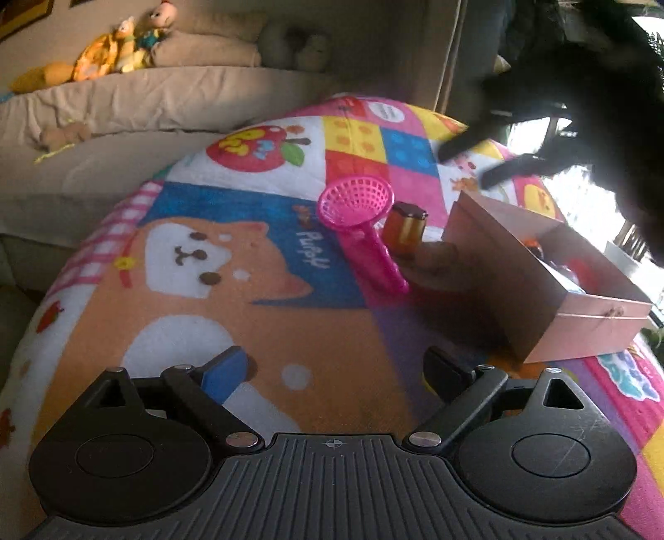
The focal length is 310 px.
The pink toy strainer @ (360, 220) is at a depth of 11.9 in.
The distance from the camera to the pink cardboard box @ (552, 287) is 7.0 in.
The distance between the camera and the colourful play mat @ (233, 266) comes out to 9.2 in.
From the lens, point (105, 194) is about 21.6 in away.
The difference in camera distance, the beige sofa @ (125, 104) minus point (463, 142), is 29.4 in.
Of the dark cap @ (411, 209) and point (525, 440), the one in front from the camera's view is point (525, 440).
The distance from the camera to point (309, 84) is 40.3 in.
